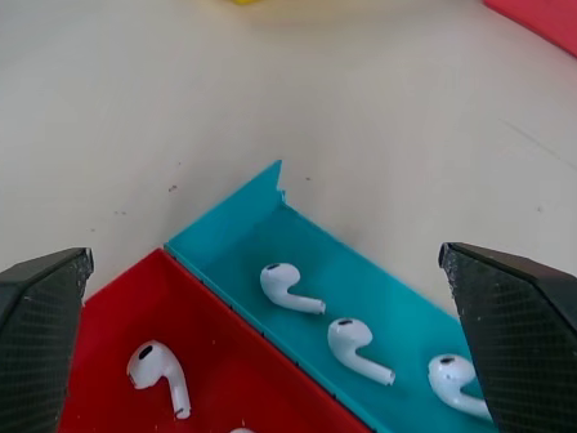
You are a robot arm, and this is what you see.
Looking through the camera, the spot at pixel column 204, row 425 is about 188 mm away.
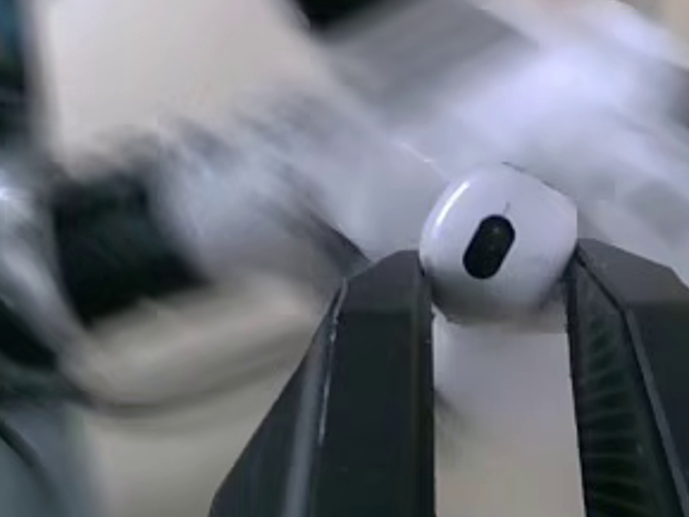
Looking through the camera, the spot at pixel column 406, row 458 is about 64 mm away.
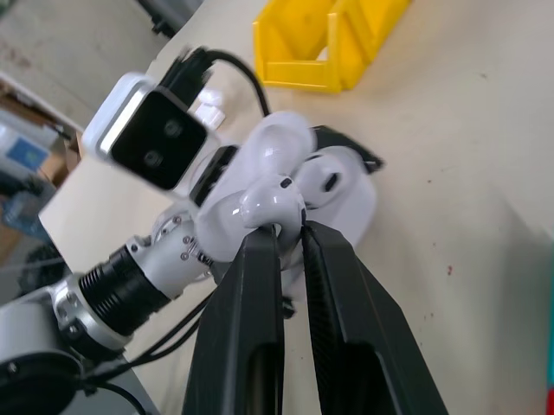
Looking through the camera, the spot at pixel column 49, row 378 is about 222 mm away.
